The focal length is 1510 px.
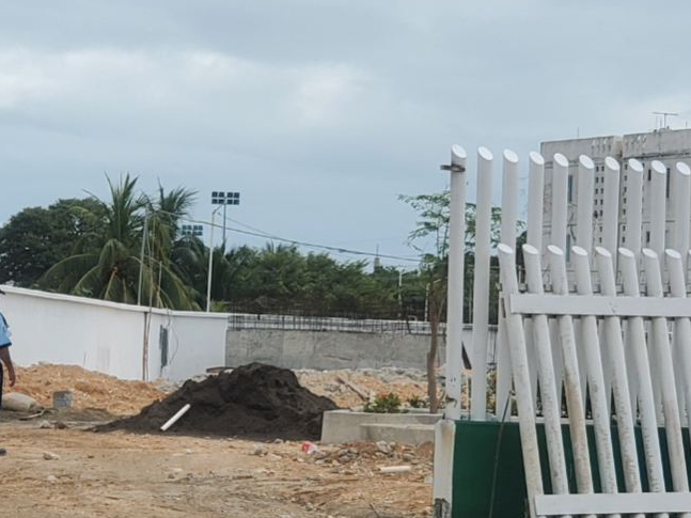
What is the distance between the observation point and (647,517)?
9387mm

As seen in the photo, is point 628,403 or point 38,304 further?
point 38,304

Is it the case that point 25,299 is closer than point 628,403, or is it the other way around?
point 628,403

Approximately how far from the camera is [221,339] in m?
44.9

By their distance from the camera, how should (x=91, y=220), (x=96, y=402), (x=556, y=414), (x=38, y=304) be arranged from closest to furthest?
(x=556, y=414) → (x=96, y=402) → (x=38, y=304) → (x=91, y=220)

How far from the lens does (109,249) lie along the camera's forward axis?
55047mm

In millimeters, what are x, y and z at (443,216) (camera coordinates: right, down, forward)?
(2184, -948, 33677)

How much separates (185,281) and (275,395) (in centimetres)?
4383

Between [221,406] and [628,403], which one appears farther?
[221,406]

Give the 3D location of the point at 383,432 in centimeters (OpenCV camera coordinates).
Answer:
(42, 187, 1634)

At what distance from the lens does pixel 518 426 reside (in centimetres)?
936

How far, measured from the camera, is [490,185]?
30.8 ft

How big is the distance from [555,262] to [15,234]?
69337mm

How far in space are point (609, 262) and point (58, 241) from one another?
224 ft

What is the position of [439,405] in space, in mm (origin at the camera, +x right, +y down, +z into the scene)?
(1244, 1937, 19986)

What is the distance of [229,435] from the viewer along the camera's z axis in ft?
64.3

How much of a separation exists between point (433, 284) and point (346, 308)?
99.2 feet

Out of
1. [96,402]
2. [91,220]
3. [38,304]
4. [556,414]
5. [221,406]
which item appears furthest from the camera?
[91,220]

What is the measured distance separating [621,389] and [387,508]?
236cm

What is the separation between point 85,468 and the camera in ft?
43.3

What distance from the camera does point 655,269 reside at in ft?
30.8

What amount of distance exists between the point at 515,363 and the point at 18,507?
12.0 ft

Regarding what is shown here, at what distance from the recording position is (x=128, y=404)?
92.6 feet
